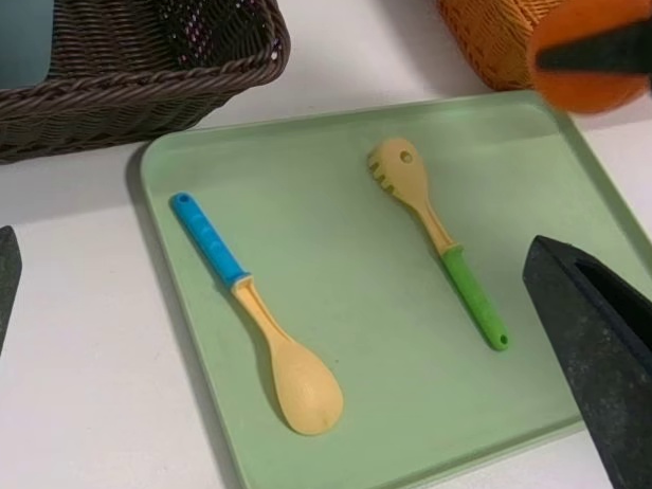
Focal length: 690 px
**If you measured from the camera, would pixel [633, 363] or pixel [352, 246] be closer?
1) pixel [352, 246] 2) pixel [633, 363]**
2)

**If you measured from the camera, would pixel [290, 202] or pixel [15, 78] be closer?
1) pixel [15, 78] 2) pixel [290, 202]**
1)

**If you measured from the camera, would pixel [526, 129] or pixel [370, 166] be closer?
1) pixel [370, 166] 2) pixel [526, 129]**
1)

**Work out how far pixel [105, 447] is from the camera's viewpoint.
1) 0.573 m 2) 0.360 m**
2)

